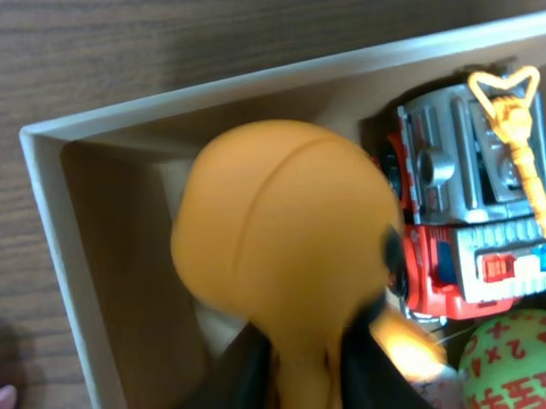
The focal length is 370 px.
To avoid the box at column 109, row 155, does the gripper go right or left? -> right
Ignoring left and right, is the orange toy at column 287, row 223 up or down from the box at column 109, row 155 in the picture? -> down
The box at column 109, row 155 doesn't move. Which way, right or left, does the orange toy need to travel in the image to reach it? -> left
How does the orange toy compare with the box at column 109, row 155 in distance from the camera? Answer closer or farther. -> closer
